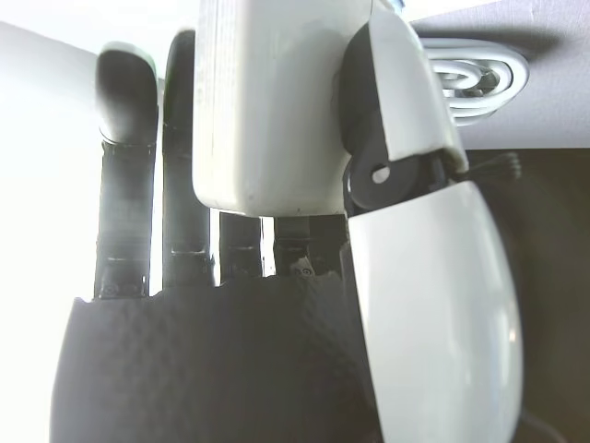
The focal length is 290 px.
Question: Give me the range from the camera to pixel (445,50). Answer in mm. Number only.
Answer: 189

